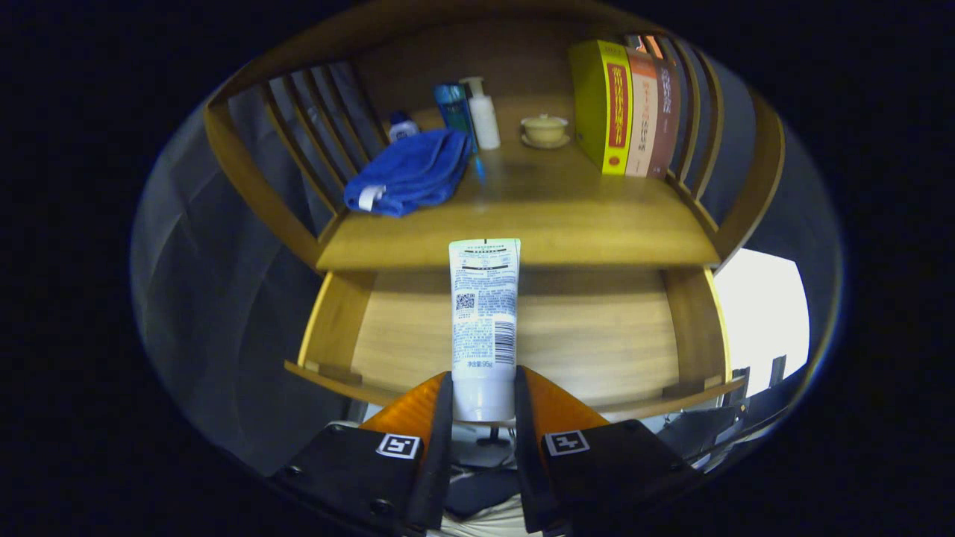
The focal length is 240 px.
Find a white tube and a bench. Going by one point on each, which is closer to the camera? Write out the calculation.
White tube: at (483, 320), depth ~ 13.9 cm
Bench: at (523, 224), depth ~ 28.5 cm
Depths: 13.9 < 28.5
Answer: white tube
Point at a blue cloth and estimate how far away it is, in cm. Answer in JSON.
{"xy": [411, 175], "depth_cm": 30.9}
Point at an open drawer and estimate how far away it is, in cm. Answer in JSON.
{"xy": [597, 335], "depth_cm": 30.5}
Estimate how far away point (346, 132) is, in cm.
27.9
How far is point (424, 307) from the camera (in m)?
0.38
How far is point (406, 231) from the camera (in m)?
0.30
